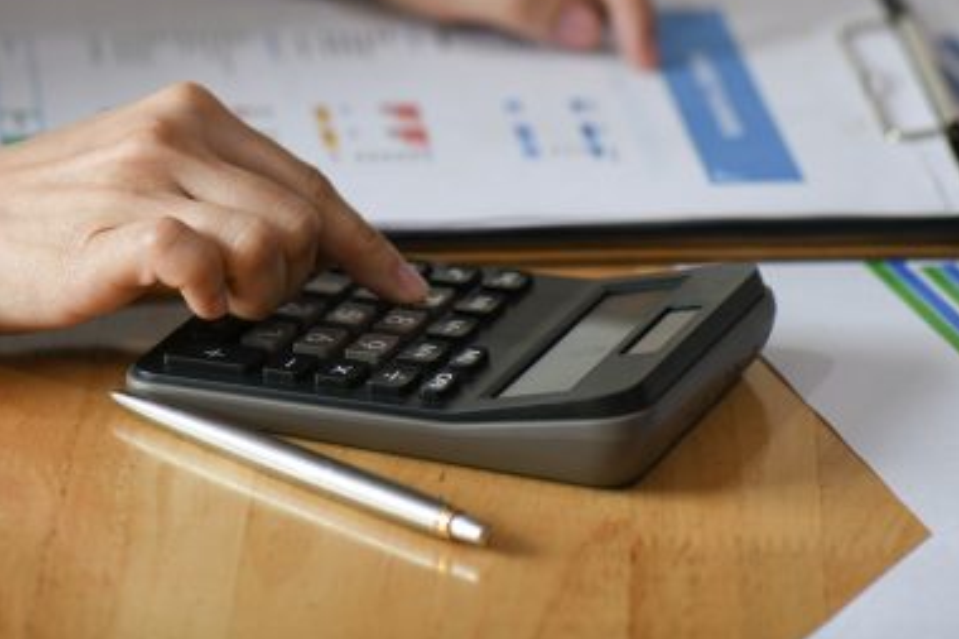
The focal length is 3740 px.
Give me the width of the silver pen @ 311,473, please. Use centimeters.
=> 0.9cm.
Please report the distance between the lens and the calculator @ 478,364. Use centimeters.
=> 102.7cm.
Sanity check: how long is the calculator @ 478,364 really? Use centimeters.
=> 17.5cm.
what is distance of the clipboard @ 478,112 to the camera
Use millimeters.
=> 1189mm.
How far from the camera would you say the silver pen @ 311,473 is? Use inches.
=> 39.7in.
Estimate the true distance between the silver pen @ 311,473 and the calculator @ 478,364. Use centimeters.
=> 5.6cm.
